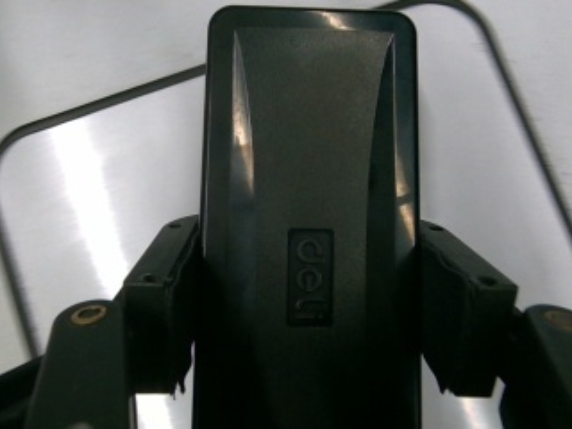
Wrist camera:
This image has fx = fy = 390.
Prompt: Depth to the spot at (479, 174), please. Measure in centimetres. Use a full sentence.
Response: The camera is separated from the spot at (479, 174) by 12.2 cm.

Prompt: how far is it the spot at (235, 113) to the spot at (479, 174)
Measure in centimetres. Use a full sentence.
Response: A straight line from the spot at (235, 113) to the spot at (479, 174) would be 8.2 cm long.

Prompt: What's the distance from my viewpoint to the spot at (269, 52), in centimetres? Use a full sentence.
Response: From the lens, the spot at (269, 52) is about 8.1 cm away.

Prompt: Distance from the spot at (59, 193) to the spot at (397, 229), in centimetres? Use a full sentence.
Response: Going straight from the spot at (397, 229) to the spot at (59, 193) covers 9.6 cm.

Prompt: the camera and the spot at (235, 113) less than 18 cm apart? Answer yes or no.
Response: yes

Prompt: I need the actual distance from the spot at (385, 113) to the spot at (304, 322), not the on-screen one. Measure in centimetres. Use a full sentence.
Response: Measured point to point, the spot at (385, 113) and the spot at (304, 322) are 4.5 cm apart.

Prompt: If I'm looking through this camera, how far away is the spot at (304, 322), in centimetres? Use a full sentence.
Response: The z-distance from the camera to the spot at (304, 322) is 7.5 cm.

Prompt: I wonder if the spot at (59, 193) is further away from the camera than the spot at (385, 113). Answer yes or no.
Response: yes

